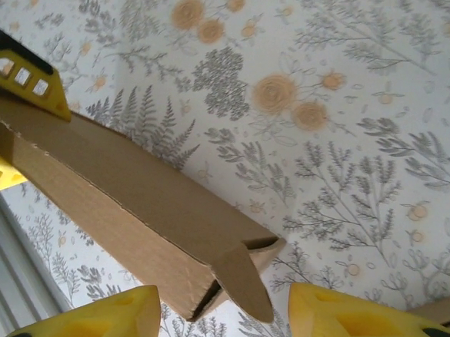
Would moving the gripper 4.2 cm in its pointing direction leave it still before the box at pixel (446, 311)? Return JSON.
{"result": true}
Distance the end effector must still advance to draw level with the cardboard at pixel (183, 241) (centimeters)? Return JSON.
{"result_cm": 4.0}
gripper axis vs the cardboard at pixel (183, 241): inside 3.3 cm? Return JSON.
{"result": true}
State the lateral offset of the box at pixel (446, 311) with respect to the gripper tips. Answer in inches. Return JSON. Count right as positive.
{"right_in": 5.9}
